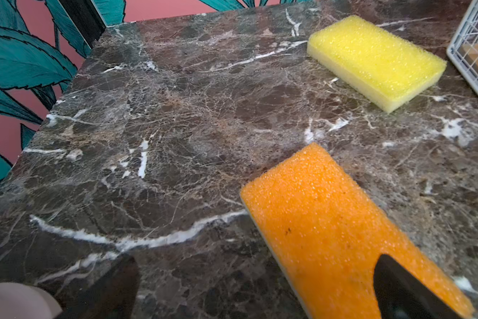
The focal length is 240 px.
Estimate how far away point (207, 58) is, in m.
0.301
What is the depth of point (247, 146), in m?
0.213
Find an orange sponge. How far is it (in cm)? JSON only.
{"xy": [326, 230], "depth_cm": 14.3}
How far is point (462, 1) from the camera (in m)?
0.313
